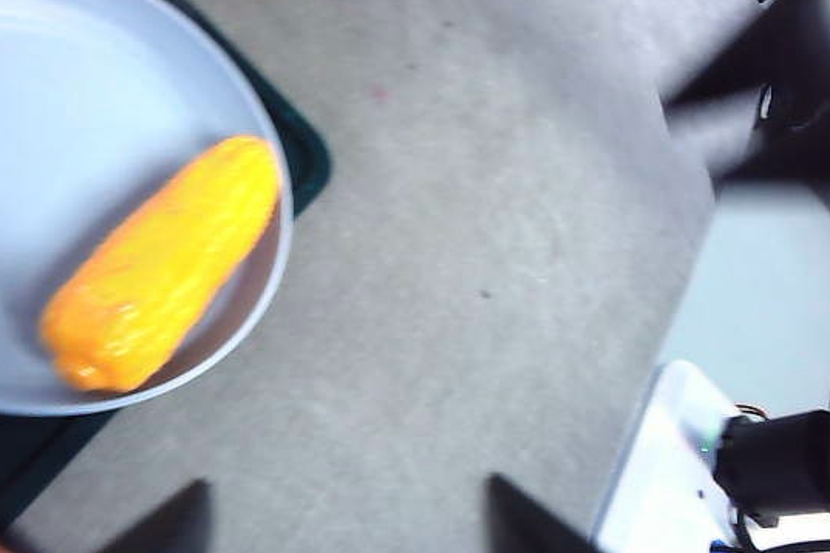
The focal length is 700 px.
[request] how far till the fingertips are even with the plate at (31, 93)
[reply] Around 0.22 m.
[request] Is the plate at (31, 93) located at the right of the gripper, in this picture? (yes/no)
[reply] No.
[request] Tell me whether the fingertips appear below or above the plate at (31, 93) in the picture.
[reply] Below.
